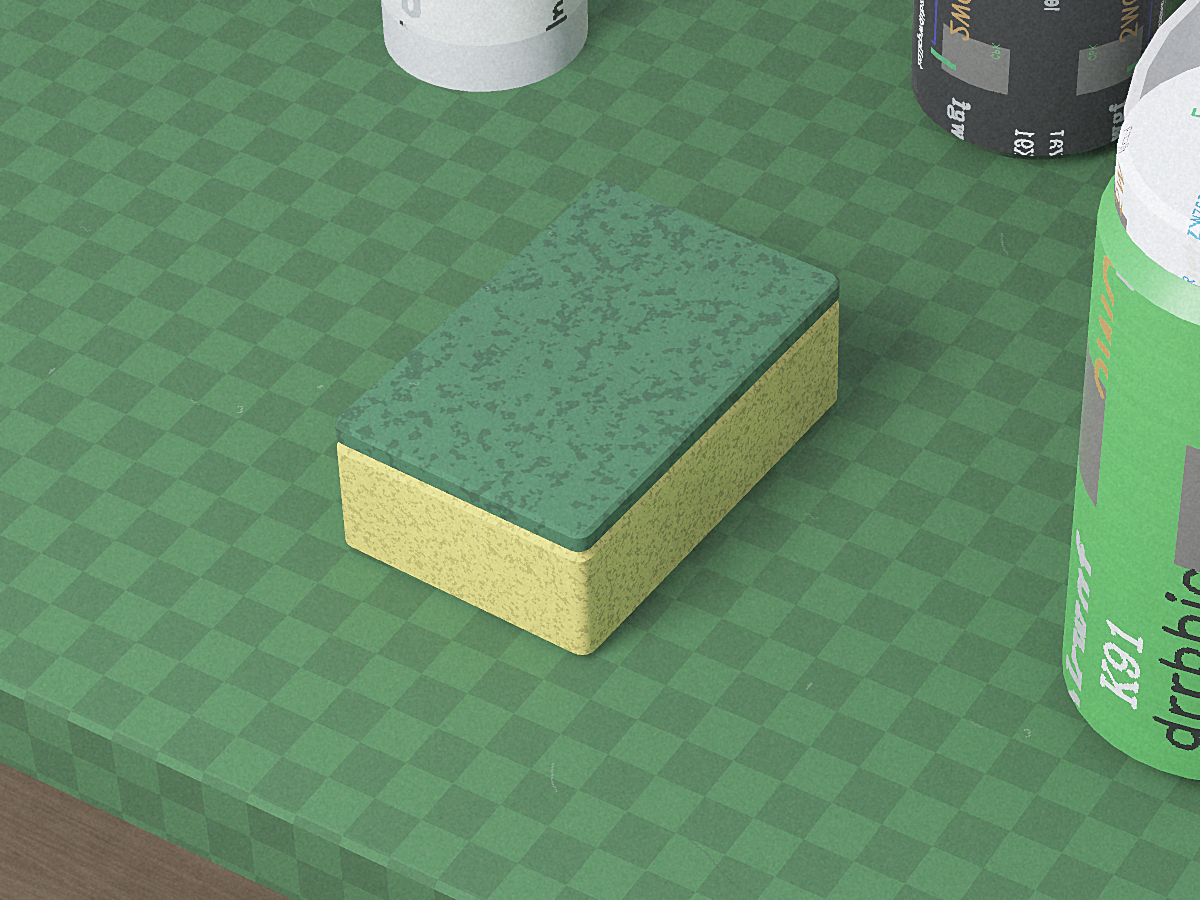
The camera depth at the sponge at (589, 414) is 86.9 centimetres.
Of pixel (445, 386) and pixel (576, 34), the one with the larger depth is pixel (576, 34).
From where the picture was taken, pixel (763, 478) is about 90.9 centimetres away.
From the look of it, pixel (1177, 63) is 93.4 centimetres from the camera.
